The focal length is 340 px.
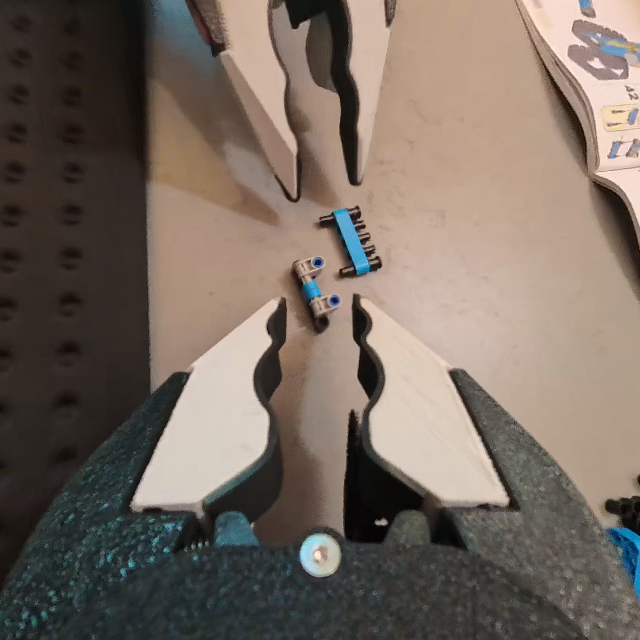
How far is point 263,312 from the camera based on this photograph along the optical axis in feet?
0.395

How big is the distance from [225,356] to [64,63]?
0.189 m

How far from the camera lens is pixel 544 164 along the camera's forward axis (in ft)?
0.768

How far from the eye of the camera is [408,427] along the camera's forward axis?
0.075m

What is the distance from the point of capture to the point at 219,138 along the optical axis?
0.671ft

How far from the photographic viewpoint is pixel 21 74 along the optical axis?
0.175 m

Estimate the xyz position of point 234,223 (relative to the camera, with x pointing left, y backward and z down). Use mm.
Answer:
(46, -192, -52)

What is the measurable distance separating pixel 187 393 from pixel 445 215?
187 millimetres

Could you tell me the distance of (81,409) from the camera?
13.9 cm

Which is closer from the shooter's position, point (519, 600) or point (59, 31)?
point (519, 600)

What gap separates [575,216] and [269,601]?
272mm

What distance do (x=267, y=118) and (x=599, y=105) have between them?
22.7 centimetres

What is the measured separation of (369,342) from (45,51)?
22.1cm

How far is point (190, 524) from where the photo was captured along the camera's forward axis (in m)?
0.059

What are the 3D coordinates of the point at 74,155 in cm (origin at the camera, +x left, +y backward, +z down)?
(11.6, -16.8, -7.7)

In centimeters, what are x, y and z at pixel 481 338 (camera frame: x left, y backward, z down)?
(-9.2, -19.4, 1.1)

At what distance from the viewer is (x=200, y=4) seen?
5.10 inches

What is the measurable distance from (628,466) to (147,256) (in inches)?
11.17

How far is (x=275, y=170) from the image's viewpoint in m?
0.170

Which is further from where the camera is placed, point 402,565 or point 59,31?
point 59,31
